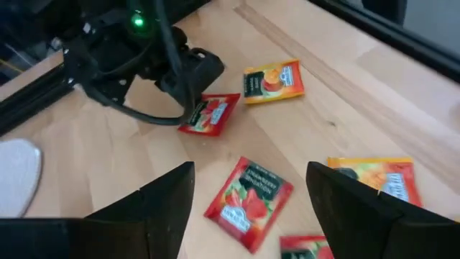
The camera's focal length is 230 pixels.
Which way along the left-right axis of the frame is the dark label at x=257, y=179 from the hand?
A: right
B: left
A
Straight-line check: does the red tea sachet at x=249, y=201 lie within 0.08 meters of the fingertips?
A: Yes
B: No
B
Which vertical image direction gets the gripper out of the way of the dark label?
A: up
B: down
A
